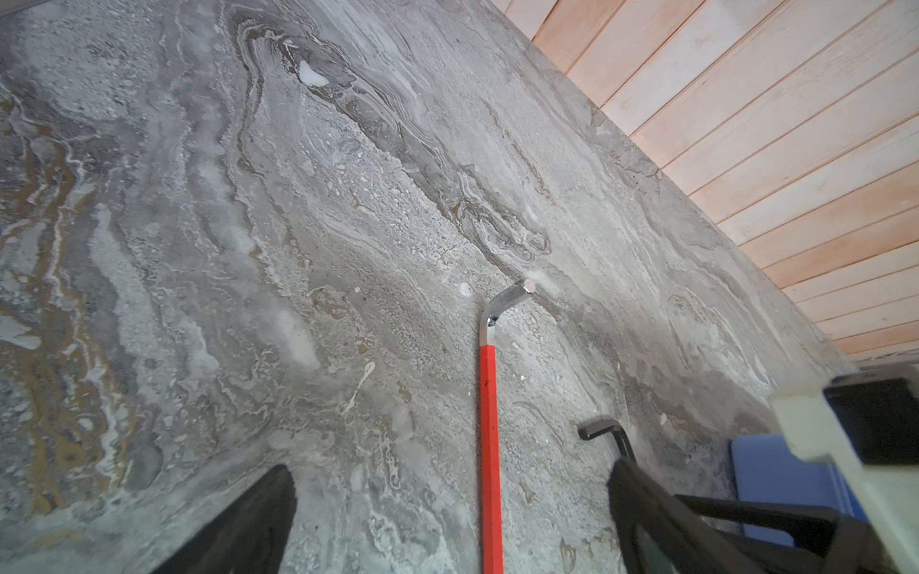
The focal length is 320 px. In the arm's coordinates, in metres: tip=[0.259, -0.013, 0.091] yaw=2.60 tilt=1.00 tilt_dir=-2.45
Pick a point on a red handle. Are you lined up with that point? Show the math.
Red handle: pixel (493, 555)
Spot straight below the gripper: (369, 474)
Offset right in the picture: about 0.069 m
Offset up in the picture: about -0.037 m
Picture right, in the arm's axes = (cos(yaw), sin(yaw)) = (cos(2.60), sin(2.60)) = (-0.857, 0.516)
Picture up, in the arm's axes = (-sin(yaw), cos(yaw)) = (-0.516, -0.857)
Move = offset right * picture right + offset up * picture up = 0.069 * (-0.857, 0.516) + (-0.037) * (-0.516, -0.857) = (-0.040, 0.067) m
Goal = tip + move = (0.259, -0.013) + (-0.040, 0.067) = (0.219, 0.054) m
Length of the move = sqrt((-0.040)^2 + 0.067^2) = 0.078 m
Lined up (within 0.02 m)? 0.078 >= 0.02, so no
